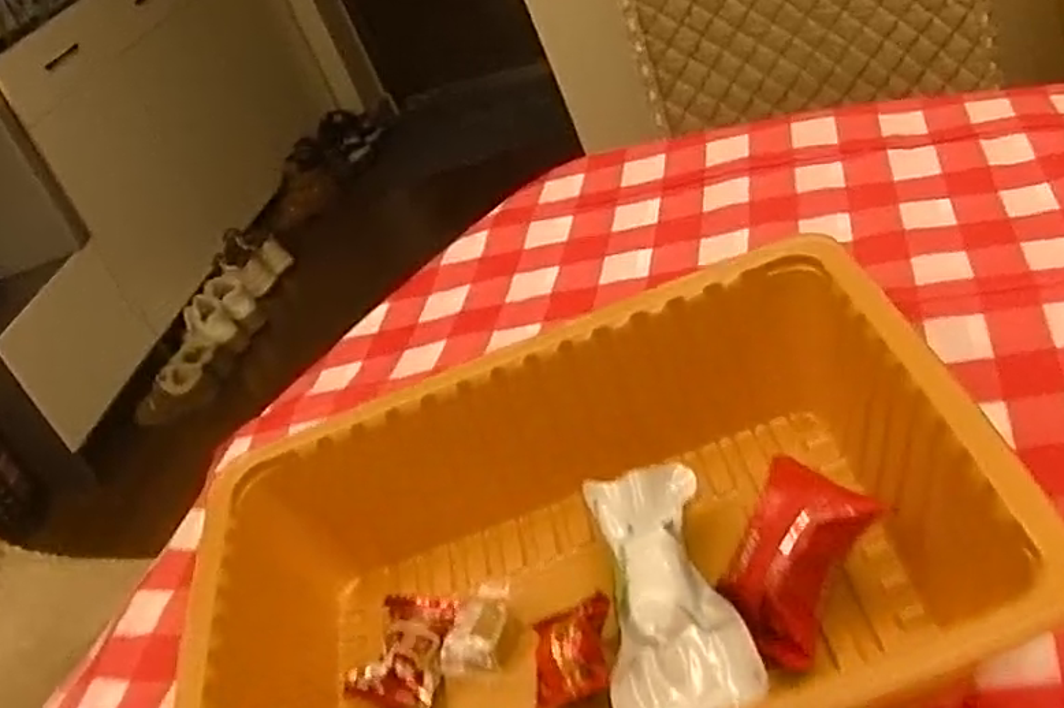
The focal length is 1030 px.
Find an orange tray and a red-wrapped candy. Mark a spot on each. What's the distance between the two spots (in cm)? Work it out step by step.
Orange tray: at (442, 488), depth ≈ 42.5 cm
Red-wrapped candy: at (807, 520), depth ≈ 32.2 cm
Gap across the image ≈ 12.7 cm
Depth gap = 42.5 - 32.2 = 10.3 cm
Straight-line distance = √(gap across the image² + depth gap²) = √(12.7² + 10.3²) = 16.4 cm
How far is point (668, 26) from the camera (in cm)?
110.0
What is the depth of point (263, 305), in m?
2.497
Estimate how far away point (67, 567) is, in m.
1.174
